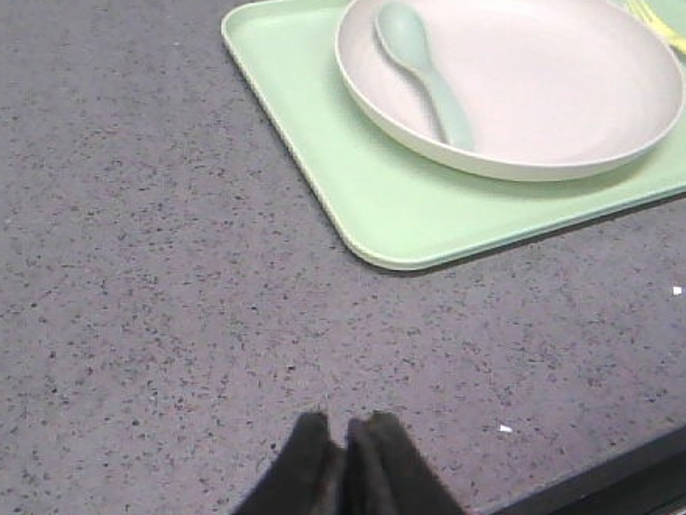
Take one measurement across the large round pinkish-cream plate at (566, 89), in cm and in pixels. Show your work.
True size ~ 21.5 cm
Edges: (337, 37), (680, 111)
Size in the image = sqrt((680 - 337)**2 + (111 - 37)**2) = 351 px
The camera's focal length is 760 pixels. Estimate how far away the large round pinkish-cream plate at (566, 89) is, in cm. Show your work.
Distance from the camera = focal length * true size / size in the image = 760 * 21.5 / 351 = 46.6 cm
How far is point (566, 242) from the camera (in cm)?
42.5
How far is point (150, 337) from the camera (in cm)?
35.9
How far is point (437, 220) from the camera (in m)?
0.422
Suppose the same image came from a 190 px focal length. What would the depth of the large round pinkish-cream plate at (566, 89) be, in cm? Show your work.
Distance from the camera = focal length * true size / size in the image = 190 * 21.5 / 351 = 11.6 cm
